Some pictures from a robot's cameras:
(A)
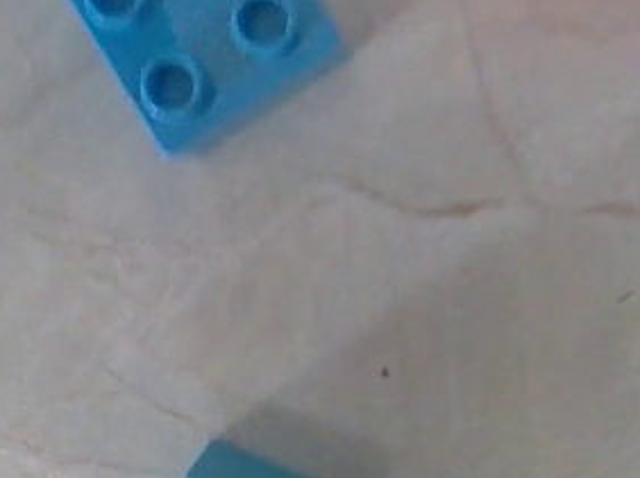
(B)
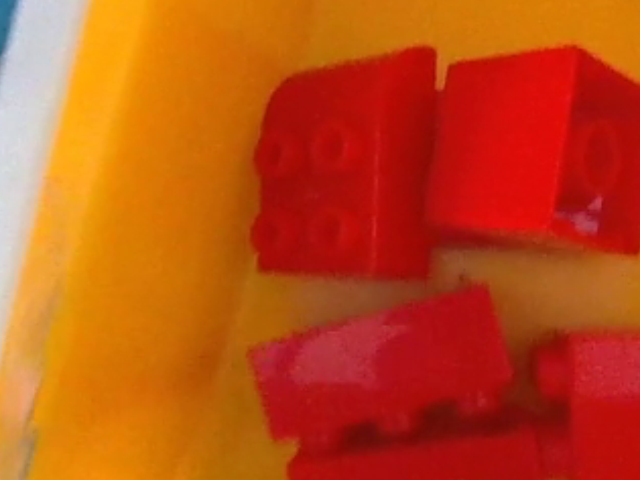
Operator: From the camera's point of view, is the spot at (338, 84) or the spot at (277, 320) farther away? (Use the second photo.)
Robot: The spot at (277, 320)
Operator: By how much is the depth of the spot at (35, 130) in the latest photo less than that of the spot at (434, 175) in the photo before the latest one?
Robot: 1.3 inches
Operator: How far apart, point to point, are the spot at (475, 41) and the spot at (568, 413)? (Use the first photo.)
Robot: About 2.4 inches
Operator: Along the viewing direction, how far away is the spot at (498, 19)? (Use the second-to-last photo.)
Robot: About 5.8 inches
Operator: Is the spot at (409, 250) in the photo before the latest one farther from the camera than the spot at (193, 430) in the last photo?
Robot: No
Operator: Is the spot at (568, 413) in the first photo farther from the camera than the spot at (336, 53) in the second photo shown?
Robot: No
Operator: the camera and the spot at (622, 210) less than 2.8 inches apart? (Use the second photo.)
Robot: No
